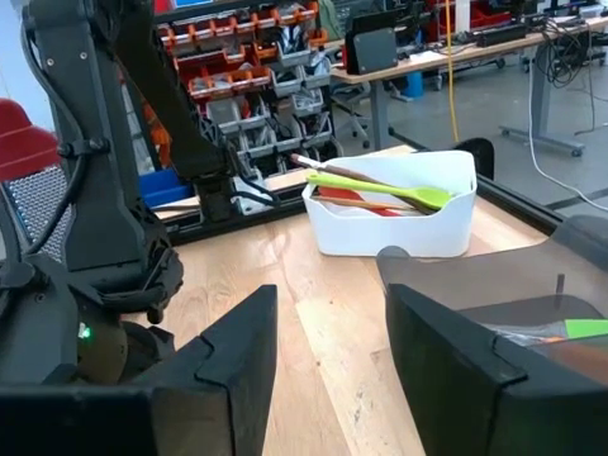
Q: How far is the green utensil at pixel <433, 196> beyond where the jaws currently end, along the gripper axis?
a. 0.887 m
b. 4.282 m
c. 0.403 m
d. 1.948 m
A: c
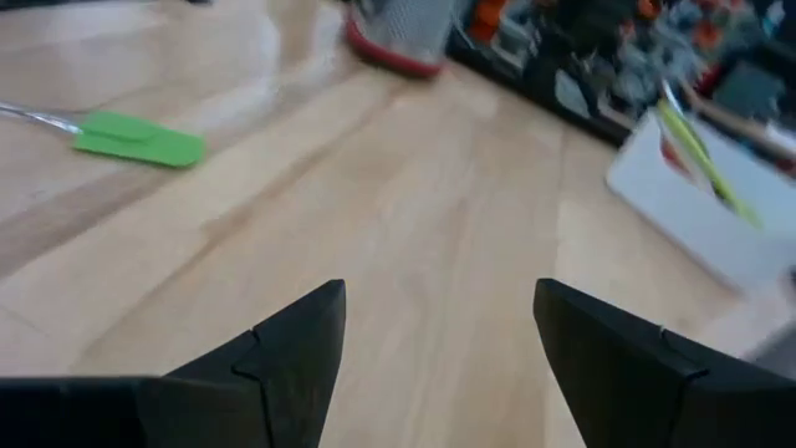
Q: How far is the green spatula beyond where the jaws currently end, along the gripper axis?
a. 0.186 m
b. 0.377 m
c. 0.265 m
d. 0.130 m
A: d
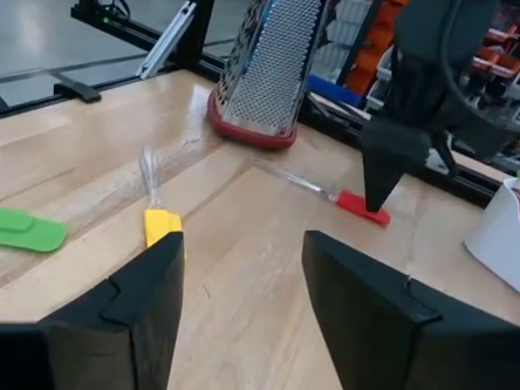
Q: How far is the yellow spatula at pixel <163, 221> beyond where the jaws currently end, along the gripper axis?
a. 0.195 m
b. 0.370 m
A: a
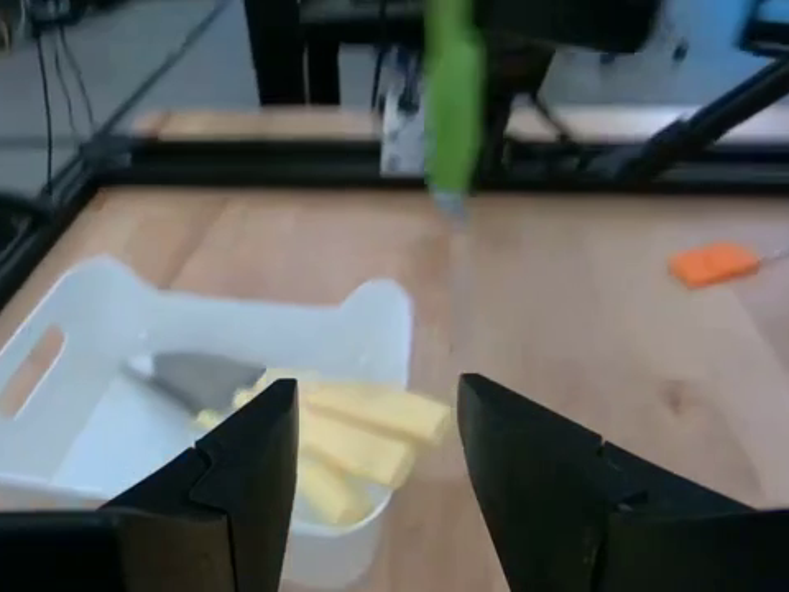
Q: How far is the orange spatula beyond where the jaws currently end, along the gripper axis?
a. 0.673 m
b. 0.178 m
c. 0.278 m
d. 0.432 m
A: c
